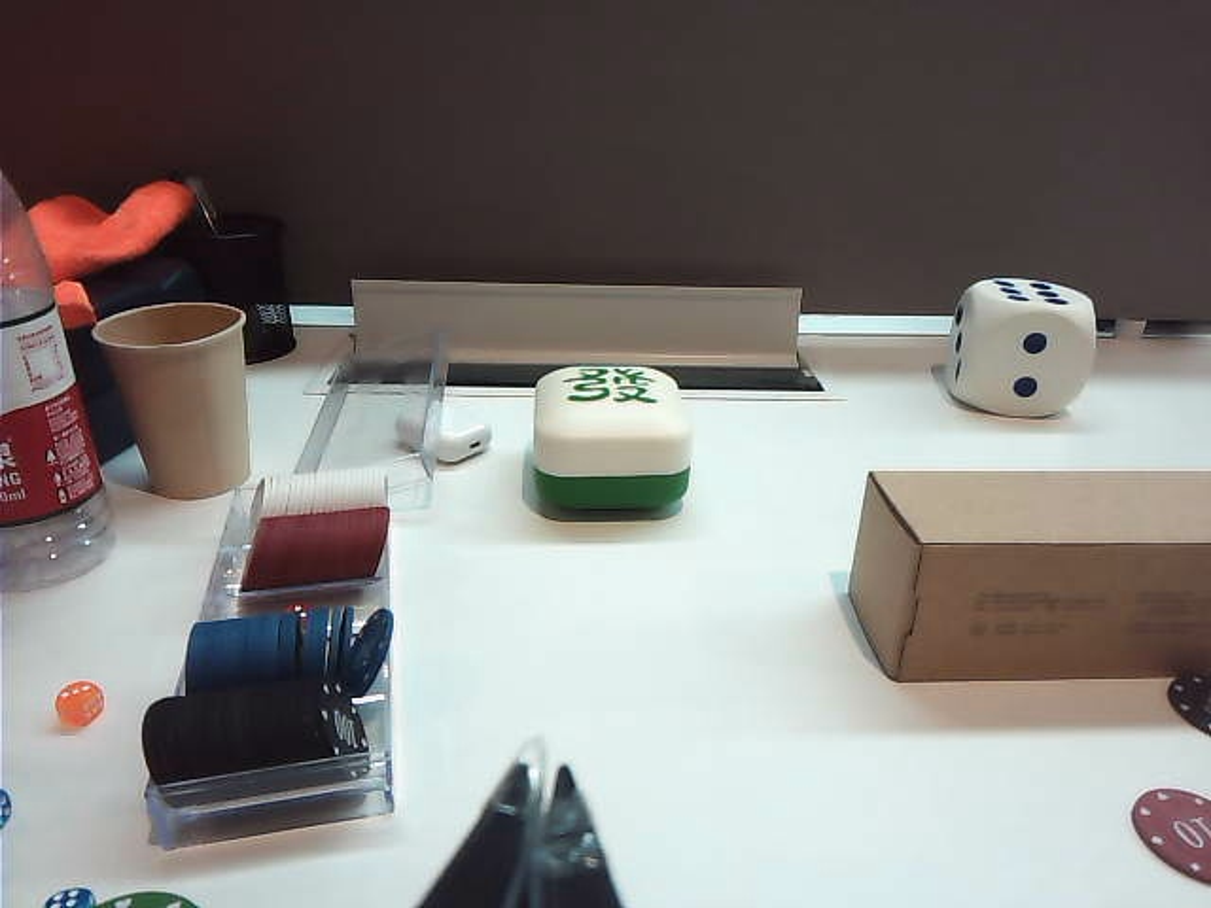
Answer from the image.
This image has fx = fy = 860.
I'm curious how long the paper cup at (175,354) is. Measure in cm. 11.0 cm
